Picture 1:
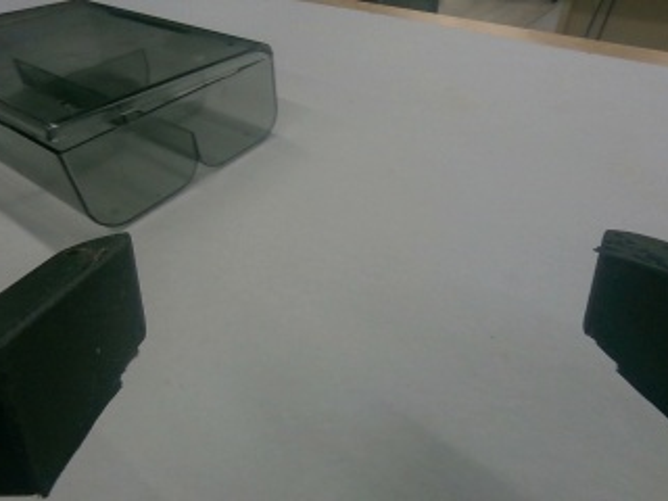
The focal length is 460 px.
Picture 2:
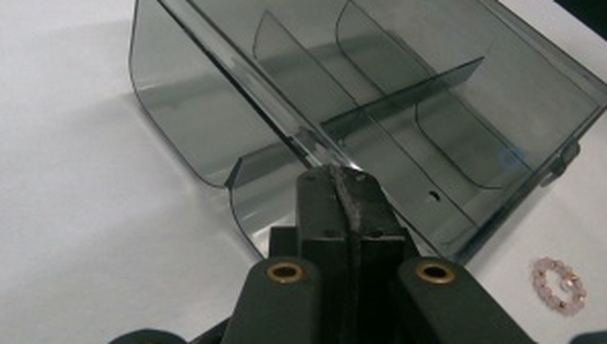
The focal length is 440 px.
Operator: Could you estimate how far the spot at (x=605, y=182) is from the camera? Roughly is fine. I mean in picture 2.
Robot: 283 mm.
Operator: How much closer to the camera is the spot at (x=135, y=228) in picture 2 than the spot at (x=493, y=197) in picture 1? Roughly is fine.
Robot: 86 mm.
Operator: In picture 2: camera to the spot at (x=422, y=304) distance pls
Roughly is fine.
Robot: 64 mm.
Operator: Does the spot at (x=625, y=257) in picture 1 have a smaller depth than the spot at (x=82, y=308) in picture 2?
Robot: Yes.
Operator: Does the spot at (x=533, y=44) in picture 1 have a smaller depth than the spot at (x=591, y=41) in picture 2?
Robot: Yes.
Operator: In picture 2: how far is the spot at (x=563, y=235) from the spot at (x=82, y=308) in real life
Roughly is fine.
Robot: 220 mm.
